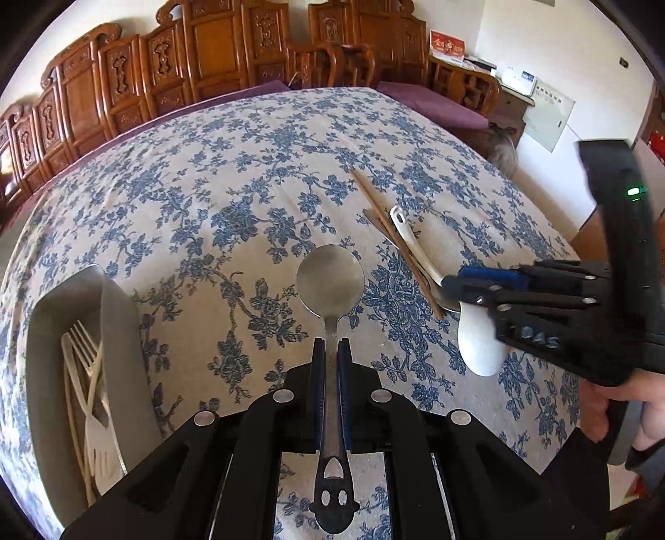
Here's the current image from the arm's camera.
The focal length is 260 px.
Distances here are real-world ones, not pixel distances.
The vector from the point at (x=299, y=172) to the point at (x=246, y=257) has a length of 138 mm.
Between the point at (x=314, y=148) and the point at (x=444, y=409), the greater distance from the camera belongs to the point at (x=314, y=148).
The scene depth at the point at (x=299, y=172) is 287 mm.
Relative to the camera, the point at (x=246, y=257) sits at a depth of 213 mm.
